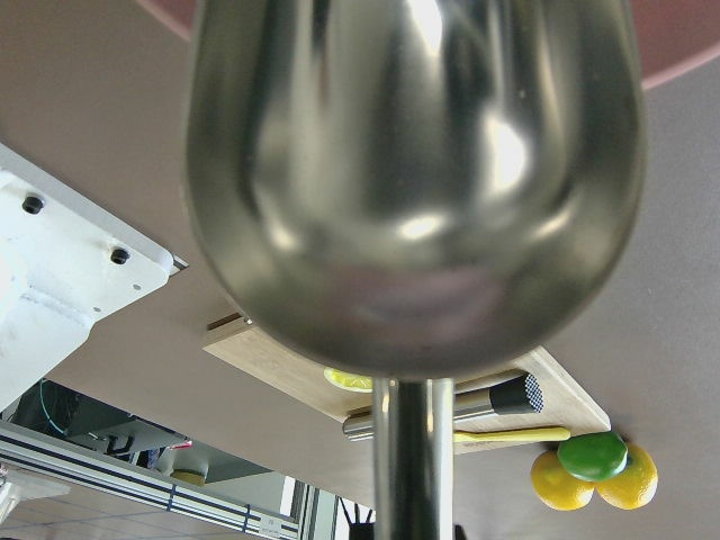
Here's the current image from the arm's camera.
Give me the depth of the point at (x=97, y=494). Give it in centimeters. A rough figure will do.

112 centimetres

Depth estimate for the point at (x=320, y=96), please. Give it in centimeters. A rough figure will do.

9 centimetres

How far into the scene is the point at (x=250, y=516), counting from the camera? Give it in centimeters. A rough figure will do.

134 centimetres

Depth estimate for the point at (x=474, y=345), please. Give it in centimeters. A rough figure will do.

10 centimetres

